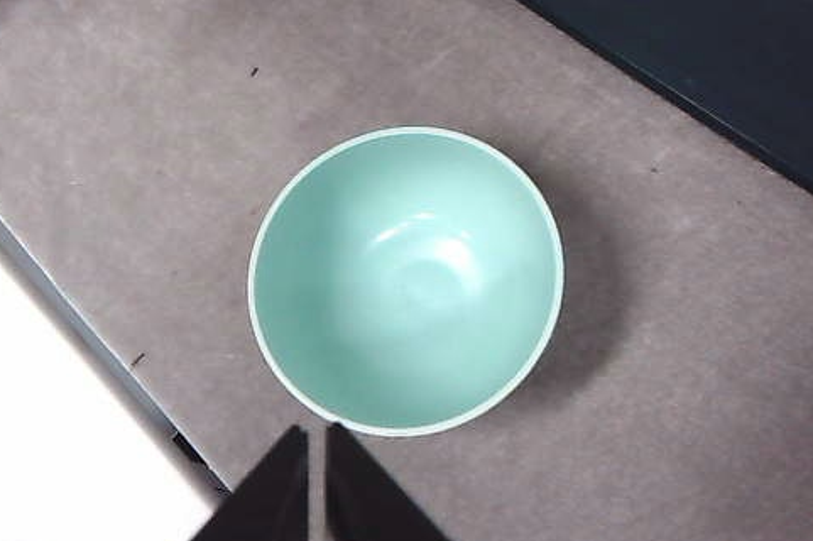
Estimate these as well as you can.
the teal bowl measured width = 123mm
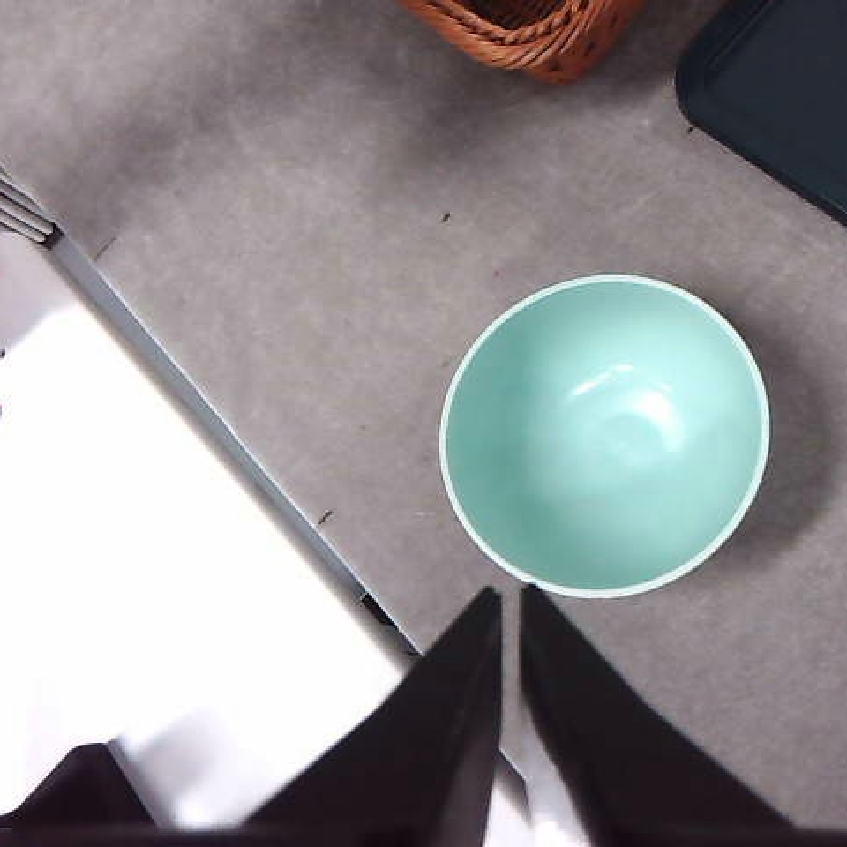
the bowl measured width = 122mm
